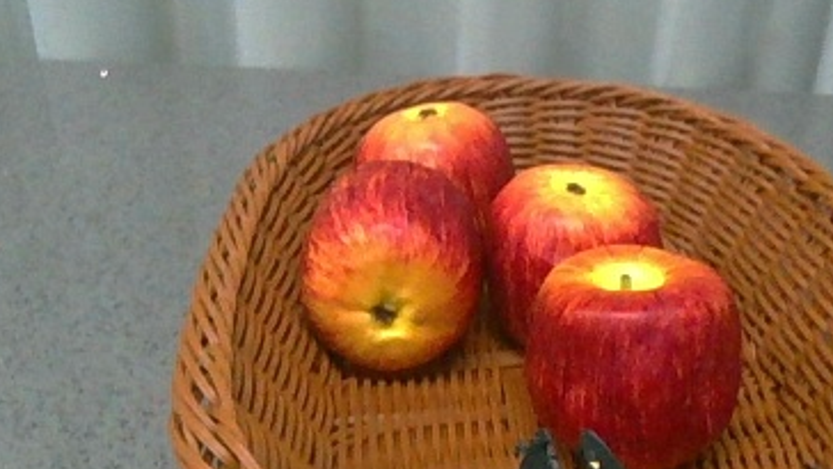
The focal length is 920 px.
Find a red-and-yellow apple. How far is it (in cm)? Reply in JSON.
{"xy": [635, 353], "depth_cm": 26.0}
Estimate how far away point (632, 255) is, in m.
0.291
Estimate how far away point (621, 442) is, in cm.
26.9
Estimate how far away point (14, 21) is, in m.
0.682
